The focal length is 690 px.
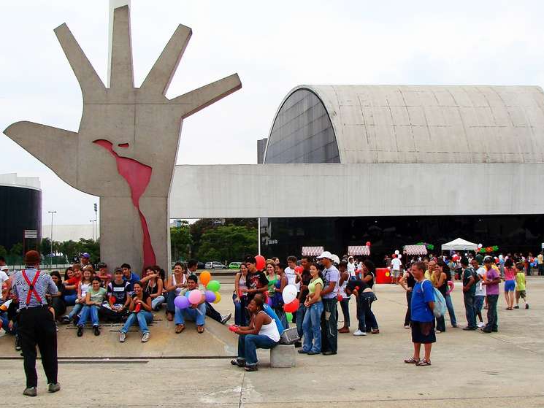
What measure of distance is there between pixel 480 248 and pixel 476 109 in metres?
10.4

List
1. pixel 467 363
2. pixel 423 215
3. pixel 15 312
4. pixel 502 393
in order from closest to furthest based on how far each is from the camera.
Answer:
pixel 502 393 < pixel 467 363 < pixel 15 312 < pixel 423 215

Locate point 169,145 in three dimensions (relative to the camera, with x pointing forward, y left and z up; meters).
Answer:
(14.91, 2.23, 1.27)

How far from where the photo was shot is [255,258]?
14.3 m

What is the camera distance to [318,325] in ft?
38.0

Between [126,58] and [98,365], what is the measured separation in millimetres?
7345

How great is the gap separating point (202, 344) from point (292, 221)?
3211cm

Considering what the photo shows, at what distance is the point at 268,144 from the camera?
188ft

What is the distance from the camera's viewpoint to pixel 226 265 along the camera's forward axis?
232 ft

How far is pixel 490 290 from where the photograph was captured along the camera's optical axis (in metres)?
14.8

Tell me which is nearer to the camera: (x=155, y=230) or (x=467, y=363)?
(x=467, y=363)

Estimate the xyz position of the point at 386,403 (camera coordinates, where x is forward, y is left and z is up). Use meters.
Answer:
(7.63, -1.27, -2.22)

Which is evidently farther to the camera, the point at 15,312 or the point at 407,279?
the point at 407,279

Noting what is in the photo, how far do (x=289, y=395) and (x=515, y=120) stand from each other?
4317 cm

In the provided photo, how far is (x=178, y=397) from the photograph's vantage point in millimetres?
8052

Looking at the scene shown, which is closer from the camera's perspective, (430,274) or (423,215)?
(430,274)

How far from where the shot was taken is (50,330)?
8.38 metres

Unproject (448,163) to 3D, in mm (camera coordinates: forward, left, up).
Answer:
(43530, -11188, 2589)

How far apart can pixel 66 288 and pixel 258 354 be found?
424 cm

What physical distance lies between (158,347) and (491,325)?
7020 millimetres

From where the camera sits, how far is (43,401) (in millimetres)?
7829

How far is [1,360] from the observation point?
11028 millimetres

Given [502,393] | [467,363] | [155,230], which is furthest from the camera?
[155,230]
